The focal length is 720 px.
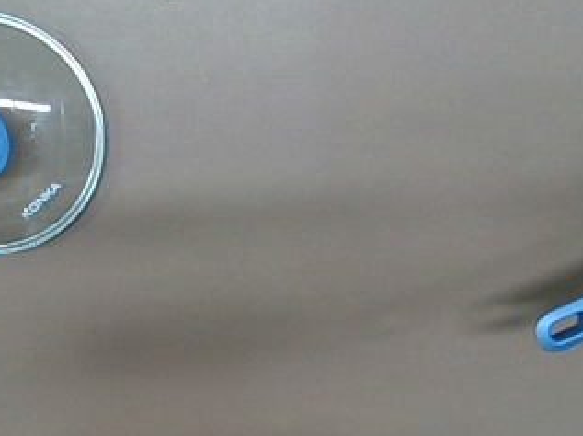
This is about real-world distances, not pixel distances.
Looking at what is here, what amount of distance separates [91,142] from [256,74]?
127 mm

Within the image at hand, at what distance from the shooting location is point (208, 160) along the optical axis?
0.520 meters

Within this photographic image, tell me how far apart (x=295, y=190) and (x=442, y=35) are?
0.151 metres

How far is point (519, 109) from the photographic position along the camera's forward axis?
1.793 feet

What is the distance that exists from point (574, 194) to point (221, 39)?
0.291 m

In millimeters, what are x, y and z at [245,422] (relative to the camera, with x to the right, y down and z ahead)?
(-38, 164, 565)

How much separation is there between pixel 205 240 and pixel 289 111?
0.370ft

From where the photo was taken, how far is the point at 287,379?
0.562 meters

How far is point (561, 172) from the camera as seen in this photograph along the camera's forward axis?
561mm

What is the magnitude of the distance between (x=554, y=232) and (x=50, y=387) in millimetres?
409

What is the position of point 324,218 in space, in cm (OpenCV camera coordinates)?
(2.3, 0.1, 54.1)

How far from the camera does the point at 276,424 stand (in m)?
0.569

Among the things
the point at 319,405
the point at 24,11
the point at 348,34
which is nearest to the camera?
the point at 24,11

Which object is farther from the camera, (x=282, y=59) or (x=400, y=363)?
(x=400, y=363)

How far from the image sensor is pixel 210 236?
0.531 metres

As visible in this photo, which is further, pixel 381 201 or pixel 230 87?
pixel 381 201

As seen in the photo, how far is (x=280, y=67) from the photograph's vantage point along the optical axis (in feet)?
1.687

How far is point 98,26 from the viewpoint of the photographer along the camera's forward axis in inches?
19.28

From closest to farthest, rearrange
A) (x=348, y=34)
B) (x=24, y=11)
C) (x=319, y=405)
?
1. (x=24, y=11)
2. (x=348, y=34)
3. (x=319, y=405)

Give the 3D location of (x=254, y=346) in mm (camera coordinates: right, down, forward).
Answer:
(-30, 101, 553)

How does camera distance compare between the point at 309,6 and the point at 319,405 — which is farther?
the point at 319,405

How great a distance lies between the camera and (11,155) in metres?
0.494

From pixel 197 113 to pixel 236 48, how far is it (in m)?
0.052
